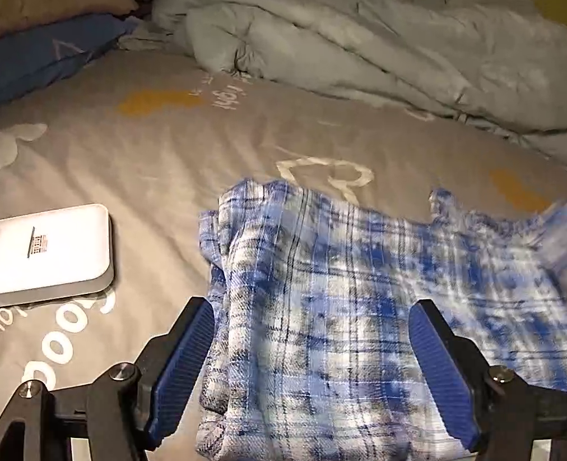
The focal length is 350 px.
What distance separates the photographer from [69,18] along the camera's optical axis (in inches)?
20.39

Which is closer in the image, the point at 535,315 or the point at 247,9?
the point at 535,315

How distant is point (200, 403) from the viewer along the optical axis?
0.168 metres

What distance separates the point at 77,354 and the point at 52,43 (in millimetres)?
620

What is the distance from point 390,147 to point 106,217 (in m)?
0.405

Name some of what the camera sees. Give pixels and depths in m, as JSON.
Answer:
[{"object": "grey printed bedsheet", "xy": [142, 152], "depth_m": 0.358}, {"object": "blue-and-white plaid shirt", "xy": [354, 315], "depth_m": 0.203}, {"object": "crumpled pale duvet", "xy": [366, 46], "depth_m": 0.555}]

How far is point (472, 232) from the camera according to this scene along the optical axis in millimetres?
304

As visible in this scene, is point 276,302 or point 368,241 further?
point 368,241

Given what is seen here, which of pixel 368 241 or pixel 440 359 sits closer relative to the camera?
pixel 440 359

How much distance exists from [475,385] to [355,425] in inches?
4.28

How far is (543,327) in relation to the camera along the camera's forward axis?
0.203m

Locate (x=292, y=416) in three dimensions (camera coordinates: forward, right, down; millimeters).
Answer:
(155, 3, 93)

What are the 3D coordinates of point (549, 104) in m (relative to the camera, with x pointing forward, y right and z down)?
(0.527, 0.555, -0.261)

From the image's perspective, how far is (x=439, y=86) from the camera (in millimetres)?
573

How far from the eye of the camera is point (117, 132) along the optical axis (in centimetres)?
38.7

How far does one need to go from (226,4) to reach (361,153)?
0.409 metres

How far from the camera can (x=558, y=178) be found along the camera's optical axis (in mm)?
532

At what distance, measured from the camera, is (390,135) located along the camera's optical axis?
1.719 feet
